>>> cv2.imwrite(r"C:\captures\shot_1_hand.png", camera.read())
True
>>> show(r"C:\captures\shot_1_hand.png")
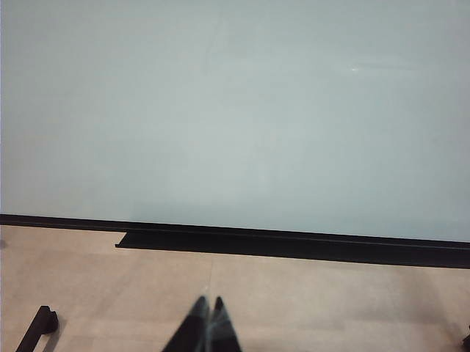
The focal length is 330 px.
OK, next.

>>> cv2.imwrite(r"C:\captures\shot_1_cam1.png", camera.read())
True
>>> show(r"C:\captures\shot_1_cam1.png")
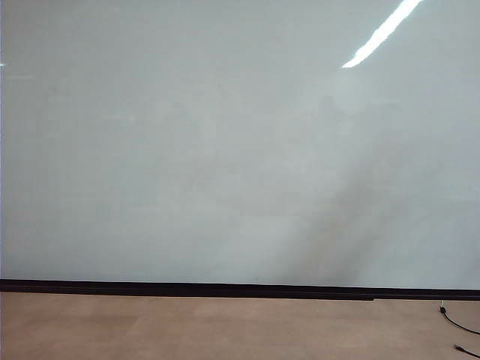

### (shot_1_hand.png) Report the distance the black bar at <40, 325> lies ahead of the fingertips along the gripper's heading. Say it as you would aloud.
one hundred ninety-eight millimetres

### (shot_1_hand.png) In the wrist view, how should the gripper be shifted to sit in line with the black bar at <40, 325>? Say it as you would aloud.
two hundred thirty-five millimetres to the left; two hundred seventy-four millimetres down

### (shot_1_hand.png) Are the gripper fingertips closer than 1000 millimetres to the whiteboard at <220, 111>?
yes

